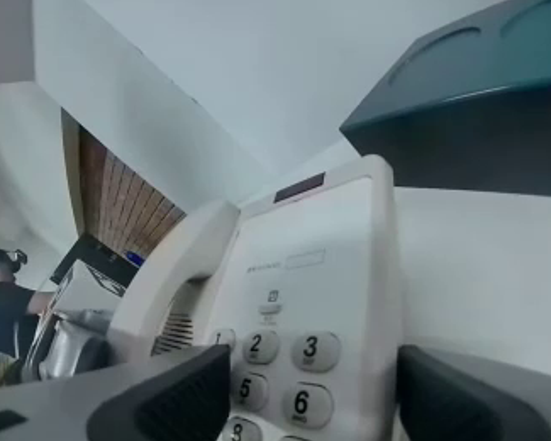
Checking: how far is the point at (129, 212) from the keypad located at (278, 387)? Best guess: 1673 millimetres.
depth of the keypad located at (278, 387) Its depth is about 82 millimetres.
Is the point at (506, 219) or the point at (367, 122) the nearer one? That would be the point at (506, 219).
